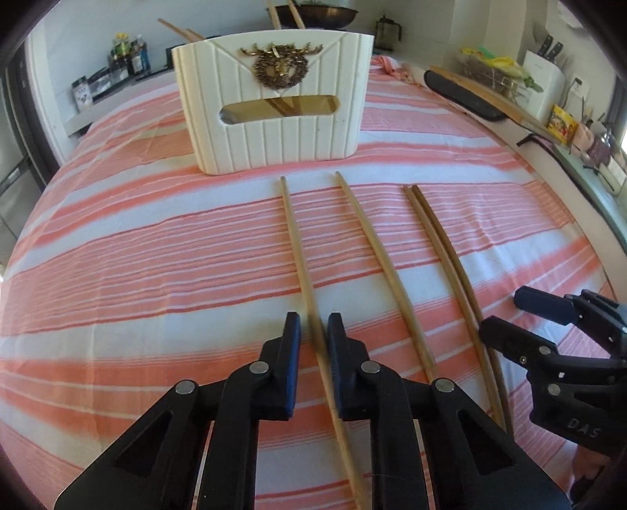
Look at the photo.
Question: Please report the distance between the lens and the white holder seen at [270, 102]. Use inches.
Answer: Close to 6.2 in.

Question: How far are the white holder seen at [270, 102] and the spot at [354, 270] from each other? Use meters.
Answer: Roughly 0.141 m.

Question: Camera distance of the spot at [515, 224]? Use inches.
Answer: I'd estimate 7.3 in.

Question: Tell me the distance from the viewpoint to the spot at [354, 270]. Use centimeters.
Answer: Depth: 14.5 cm.

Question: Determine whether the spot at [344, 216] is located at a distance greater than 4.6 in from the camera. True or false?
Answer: true

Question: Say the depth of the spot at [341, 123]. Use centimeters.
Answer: About 18.5 cm from the camera.

